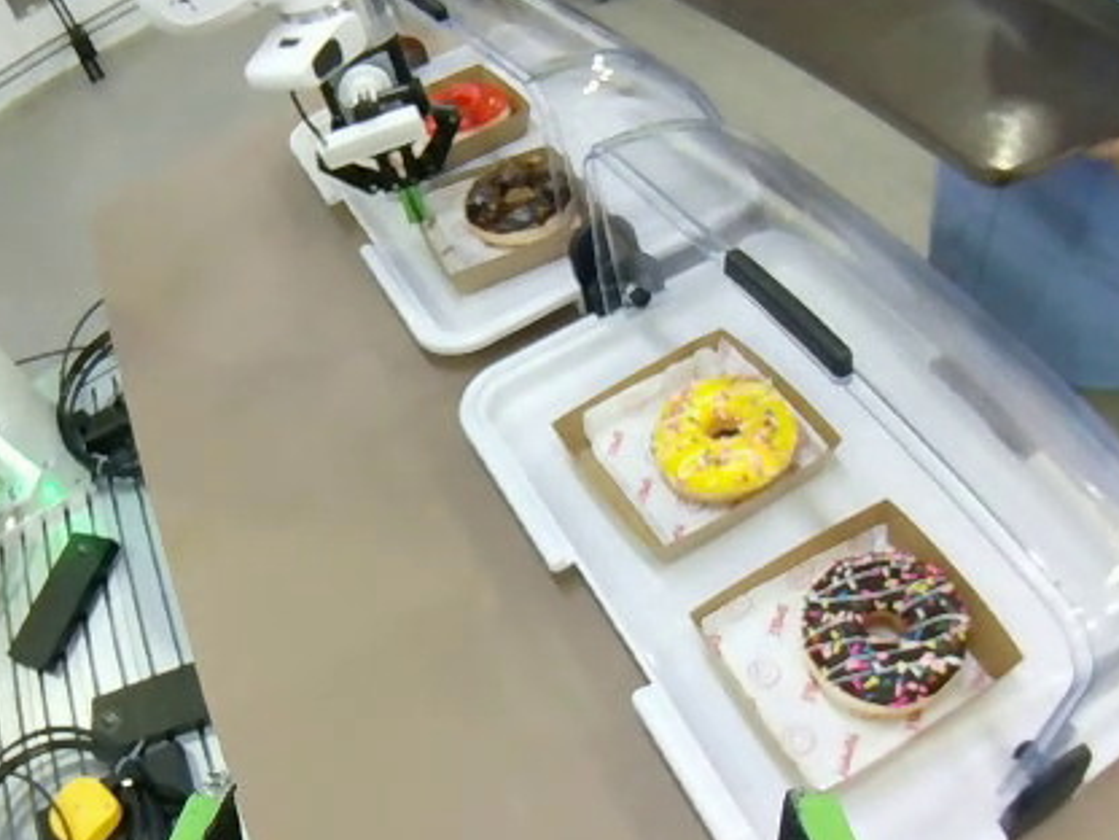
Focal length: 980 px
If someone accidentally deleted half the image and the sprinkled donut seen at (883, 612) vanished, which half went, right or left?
right
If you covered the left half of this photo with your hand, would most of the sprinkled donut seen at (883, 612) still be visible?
yes
